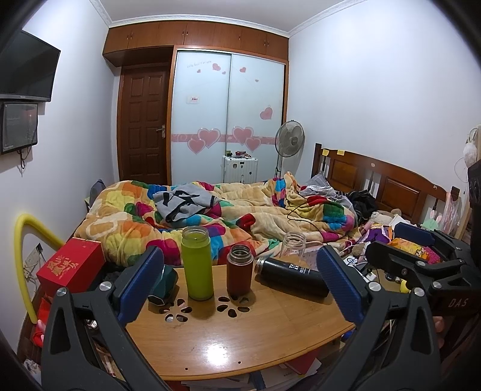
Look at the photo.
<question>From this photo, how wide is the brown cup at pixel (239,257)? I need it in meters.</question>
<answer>Close to 0.057 m.</answer>
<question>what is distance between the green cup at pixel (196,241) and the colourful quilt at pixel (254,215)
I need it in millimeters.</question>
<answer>It's about 562 mm.</answer>
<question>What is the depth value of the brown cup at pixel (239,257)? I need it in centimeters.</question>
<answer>I'd estimate 38.2 cm.</answer>
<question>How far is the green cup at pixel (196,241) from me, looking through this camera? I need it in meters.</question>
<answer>The green cup at pixel (196,241) sits about 0.346 m away.</answer>
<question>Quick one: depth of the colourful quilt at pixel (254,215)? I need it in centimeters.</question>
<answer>I'd say 88.5 cm.</answer>
